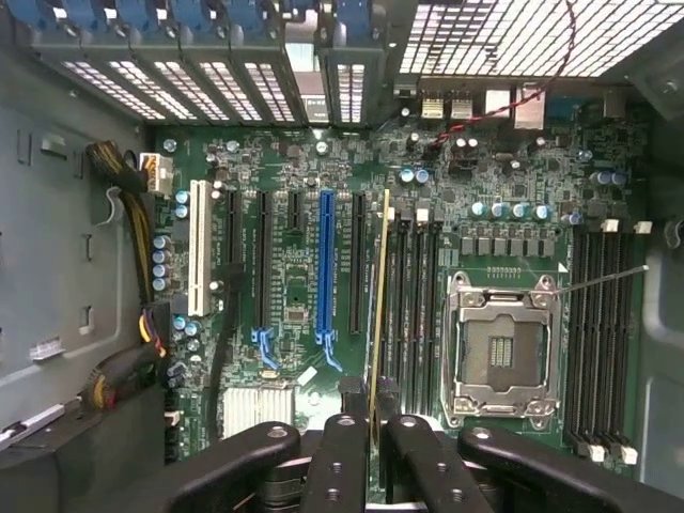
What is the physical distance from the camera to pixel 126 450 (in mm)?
219

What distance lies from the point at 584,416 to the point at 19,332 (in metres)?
0.320

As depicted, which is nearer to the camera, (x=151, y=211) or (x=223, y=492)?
(x=223, y=492)

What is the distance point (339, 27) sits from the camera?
163mm

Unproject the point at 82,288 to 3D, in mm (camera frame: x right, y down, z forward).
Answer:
(-136, 14, 220)

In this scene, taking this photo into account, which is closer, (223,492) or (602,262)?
(223,492)

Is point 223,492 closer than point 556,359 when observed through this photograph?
Yes

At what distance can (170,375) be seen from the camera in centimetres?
27.3

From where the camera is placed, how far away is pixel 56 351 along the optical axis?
0.201m

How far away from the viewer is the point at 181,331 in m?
0.279

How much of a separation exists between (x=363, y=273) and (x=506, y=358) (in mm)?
109

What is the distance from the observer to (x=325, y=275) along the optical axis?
0.269m

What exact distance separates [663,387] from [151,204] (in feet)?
1.128

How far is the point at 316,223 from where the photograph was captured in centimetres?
27.8

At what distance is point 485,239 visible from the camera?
0.270 m

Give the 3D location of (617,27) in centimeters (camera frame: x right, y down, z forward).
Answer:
(12.1, -10.3, 18.2)

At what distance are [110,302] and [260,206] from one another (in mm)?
106

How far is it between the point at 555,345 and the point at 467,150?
0.140 meters

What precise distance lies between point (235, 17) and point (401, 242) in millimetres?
162

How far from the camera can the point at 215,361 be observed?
0.271 m

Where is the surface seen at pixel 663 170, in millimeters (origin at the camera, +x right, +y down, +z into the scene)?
(203, -57, 262)
